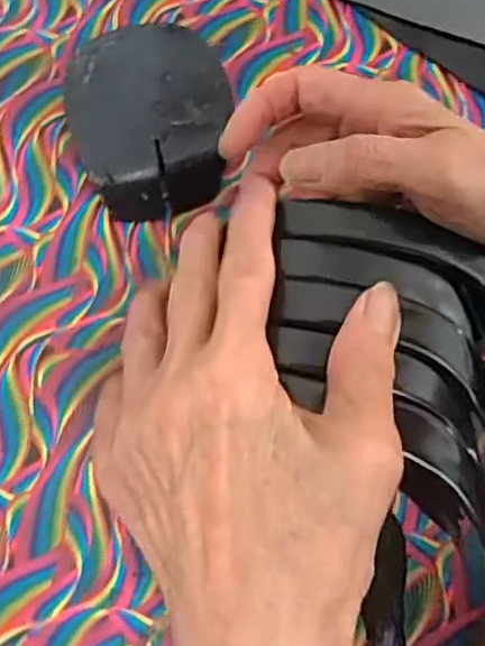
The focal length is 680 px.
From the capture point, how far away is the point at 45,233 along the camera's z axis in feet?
1.149

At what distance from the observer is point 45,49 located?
38.6 centimetres

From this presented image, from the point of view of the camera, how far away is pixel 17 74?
14.94 inches

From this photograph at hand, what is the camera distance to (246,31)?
396mm

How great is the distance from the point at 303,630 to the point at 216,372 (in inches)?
2.98

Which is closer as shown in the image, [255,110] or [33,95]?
[255,110]

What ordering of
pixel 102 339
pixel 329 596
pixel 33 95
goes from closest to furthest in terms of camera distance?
1. pixel 329 596
2. pixel 102 339
3. pixel 33 95

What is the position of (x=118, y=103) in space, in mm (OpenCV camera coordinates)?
(-67, -119, 356)

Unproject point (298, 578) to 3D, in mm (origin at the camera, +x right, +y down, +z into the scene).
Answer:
(15, 71, 202)

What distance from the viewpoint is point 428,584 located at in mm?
313

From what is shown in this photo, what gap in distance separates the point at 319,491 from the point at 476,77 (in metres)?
0.306

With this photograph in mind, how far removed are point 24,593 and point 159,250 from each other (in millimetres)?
169

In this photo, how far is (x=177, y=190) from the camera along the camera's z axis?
35.8 centimetres

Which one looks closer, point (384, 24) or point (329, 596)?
point (329, 596)

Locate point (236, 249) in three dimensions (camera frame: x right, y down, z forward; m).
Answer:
(-0.002, -0.027, 0.244)

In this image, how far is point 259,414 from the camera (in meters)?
0.212

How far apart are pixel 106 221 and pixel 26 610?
0.183 meters

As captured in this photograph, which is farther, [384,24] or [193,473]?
[384,24]

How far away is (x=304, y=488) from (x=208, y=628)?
0.048m

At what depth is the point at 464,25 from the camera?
39.4 centimetres

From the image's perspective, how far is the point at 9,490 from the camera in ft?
1.036

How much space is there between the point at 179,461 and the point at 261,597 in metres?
0.045

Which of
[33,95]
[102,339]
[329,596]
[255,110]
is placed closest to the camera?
[329,596]
